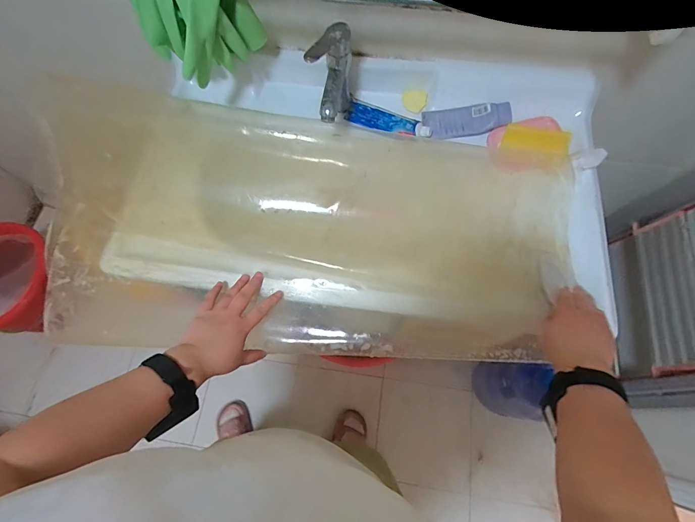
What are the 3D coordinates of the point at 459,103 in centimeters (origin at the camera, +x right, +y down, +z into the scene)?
(21.5, -30.0, 68.0)

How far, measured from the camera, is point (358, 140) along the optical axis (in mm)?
577

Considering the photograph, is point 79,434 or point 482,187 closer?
point 79,434

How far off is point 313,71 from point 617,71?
554 millimetres

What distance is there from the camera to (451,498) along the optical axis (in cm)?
110.8

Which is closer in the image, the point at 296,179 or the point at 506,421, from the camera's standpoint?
the point at 296,179

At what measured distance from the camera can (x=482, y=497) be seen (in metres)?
1.089

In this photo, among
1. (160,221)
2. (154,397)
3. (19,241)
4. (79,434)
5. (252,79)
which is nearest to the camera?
(79,434)

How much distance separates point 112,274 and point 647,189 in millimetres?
1124

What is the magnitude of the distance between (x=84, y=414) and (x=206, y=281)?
0.871 feet

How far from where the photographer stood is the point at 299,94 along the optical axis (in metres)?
0.737

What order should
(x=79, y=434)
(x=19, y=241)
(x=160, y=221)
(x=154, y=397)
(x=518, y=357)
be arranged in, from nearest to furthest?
1. (x=79, y=434)
2. (x=154, y=397)
3. (x=518, y=357)
4. (x=160, y=221)
5. (x=19, y=241)

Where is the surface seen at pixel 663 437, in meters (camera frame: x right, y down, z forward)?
(0.669, 0.373, 0.752)

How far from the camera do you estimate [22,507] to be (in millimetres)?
190

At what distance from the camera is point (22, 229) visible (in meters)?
1.098

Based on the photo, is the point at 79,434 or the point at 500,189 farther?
the point at 500,189

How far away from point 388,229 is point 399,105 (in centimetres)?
28.8

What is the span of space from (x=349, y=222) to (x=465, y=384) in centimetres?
85.0

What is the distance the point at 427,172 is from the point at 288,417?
968 mm

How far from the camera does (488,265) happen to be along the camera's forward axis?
586mm

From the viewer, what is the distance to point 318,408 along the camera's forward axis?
1.198 m

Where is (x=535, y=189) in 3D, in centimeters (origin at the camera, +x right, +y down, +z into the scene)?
(31.1, -11.8, 58.7)

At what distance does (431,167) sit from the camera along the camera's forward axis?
578 mm
